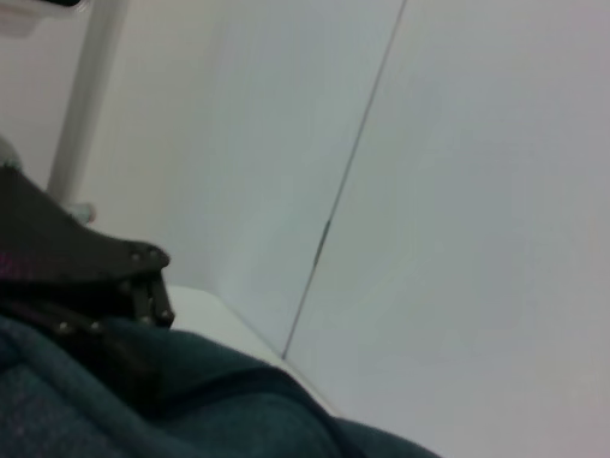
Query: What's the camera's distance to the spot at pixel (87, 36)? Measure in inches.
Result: 48.4 in
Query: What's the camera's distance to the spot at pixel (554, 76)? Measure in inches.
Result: 20.4 in
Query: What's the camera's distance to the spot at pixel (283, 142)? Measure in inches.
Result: 30.2 in
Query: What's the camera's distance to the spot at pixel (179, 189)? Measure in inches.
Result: 37.1 in
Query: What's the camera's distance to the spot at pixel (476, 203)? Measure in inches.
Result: 21.9 in
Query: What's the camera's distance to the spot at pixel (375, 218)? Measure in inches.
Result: 25.3 in
